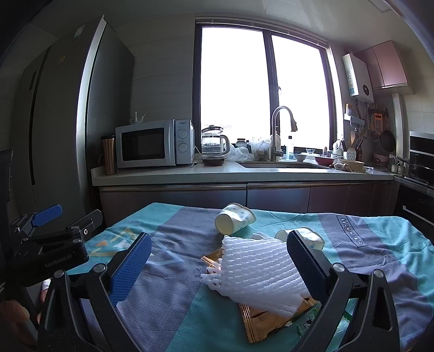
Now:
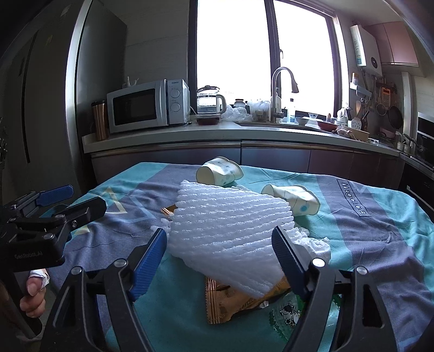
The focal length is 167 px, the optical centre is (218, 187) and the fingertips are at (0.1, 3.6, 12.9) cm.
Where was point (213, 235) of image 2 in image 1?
[255, 277]
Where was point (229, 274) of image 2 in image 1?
[267, 304]
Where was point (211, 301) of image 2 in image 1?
[249, 326]
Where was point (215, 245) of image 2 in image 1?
[258, 284]
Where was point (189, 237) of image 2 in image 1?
[240, 281]
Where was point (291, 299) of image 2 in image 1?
[311, 316]
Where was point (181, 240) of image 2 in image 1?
[235, 284]
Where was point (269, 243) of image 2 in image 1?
[293, 279]
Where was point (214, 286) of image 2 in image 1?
[249, 315]
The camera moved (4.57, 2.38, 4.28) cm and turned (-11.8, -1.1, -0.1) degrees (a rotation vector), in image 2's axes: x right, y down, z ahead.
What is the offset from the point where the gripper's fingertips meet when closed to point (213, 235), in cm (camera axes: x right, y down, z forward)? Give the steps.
Match in image 1: (255, 277)
Lens distortion: too large to triangulate
Depth ≈ 12.6 cm
Right of the camera = (x - centre x) * depth / focal length = (213 - 218) * 12.6 / 167 = -0.4 cm
Down from the camera = (y - centre y) * depth / focal length = (235 - 187) * 12.6 / 167 = 3.6 cm
From the fingertips = (right, down, depth) - fingertips = (-0.4, 3.6, 12.6) - (0.1, 3.6, 12.9) = (-0.5, 0.0, -0.3) cm
If I closed now, would that point be between the fingertips? yes
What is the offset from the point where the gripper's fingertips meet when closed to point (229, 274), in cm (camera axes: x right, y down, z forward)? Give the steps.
Match in image 1: (267, 304)
Lens distortion: too large to triangulate
Depth ≈ 11.0 cm
Right of the camera ≈ 0.8 cm
Down from the camera ≈ 6.4 cm
From the fingertips = (right, down, depth) - fingertips = (0.8, 6.4, 11.0) - (0.1, 3.6, 12.9) = (0.7, 2.8, -1.9) cm
If I closed now, would that point be between the fingertips? no
